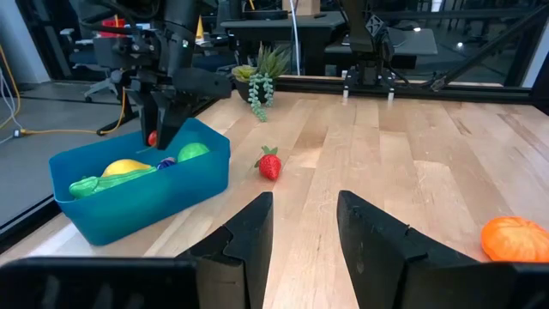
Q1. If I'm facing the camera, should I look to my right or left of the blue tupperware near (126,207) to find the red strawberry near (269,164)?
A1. left

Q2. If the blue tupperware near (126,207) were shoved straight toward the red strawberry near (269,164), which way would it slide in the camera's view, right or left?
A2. right

